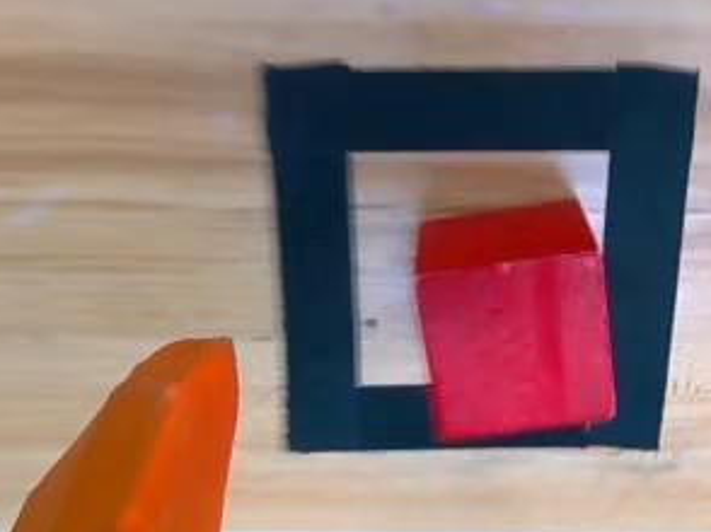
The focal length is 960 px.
Is the breadth of the red cube at (509, 281) smaller than 2 cm?
(A) No (B) Yes
Answer:
(A)
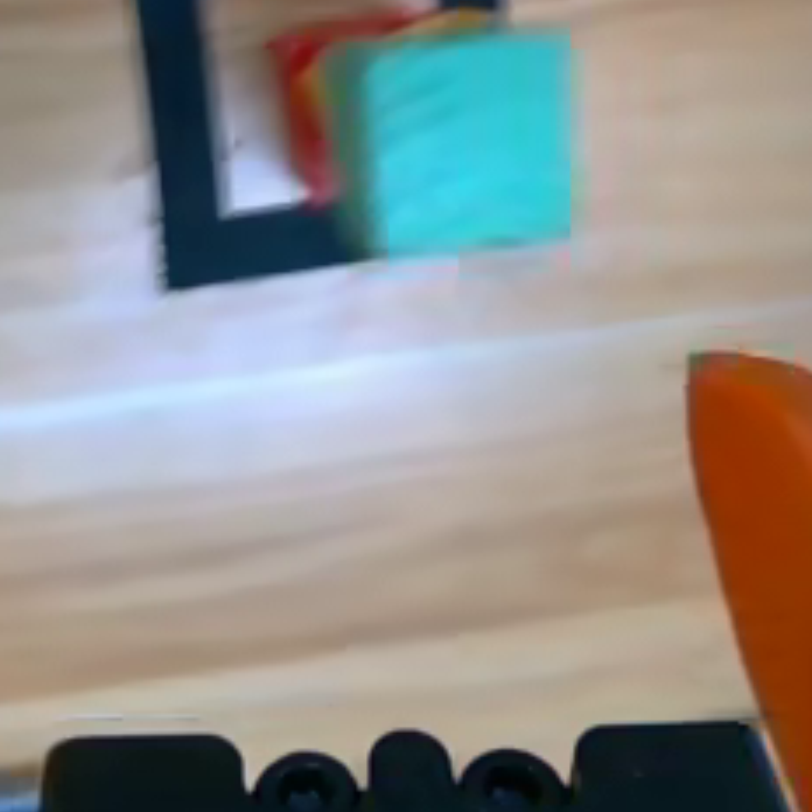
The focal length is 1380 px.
Is the breadth of the green cube at (449, 127) smaller than 9 cm?
(A) Yes (B) No
Answer:
(A)
